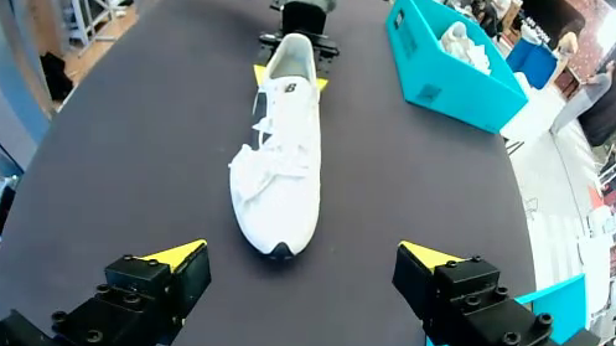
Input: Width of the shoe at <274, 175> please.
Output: I'd estimate 9.0cm.
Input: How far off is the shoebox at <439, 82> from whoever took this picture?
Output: I'd say 45.5cm.
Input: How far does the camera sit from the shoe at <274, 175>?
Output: Estimated at 26.9cm.
